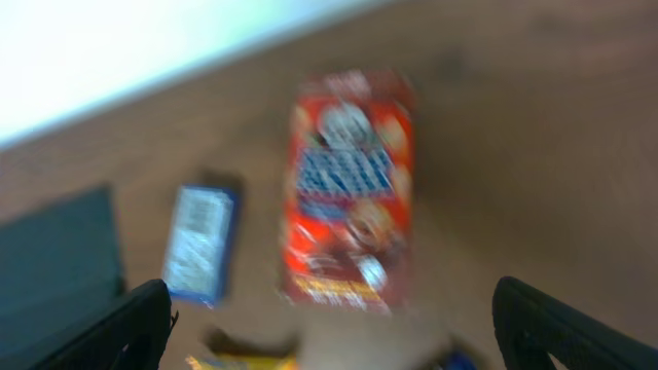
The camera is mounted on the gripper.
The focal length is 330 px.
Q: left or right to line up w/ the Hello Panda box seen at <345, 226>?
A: Right.
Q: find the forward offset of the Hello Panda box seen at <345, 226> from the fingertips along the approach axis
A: 92 mm.
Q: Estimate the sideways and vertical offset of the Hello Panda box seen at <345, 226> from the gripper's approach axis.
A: Right 11 mm / down 31 mm.
